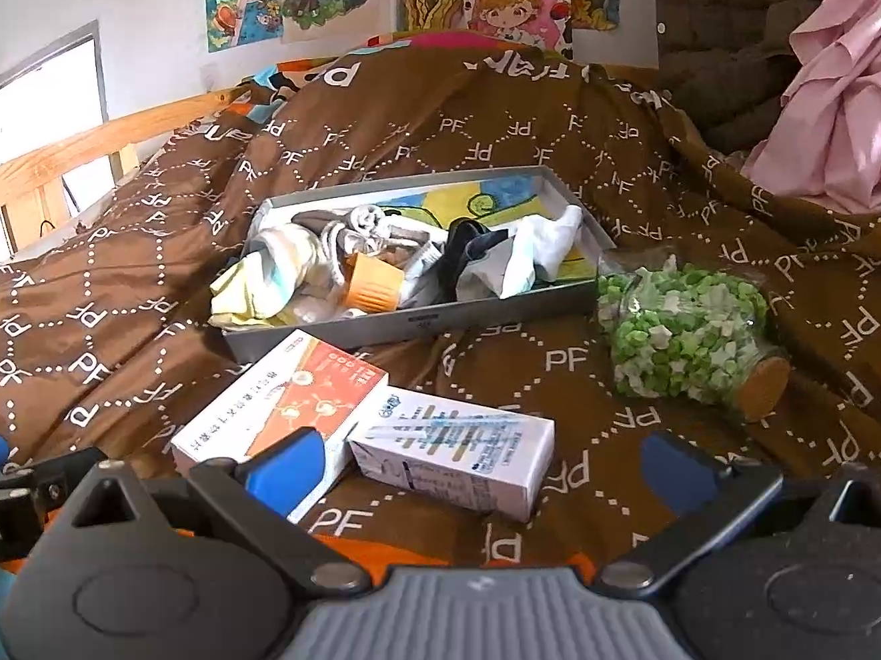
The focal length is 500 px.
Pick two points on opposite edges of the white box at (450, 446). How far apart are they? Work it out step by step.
Actual span ≈ 6.0 cm
Edges: (440, 499), (460, 402)
Apparent span = √((460 - 440)² + (499 - 402)²) = 99 px
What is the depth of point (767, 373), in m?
0.272
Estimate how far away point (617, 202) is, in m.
0.558
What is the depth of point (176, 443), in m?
0.232
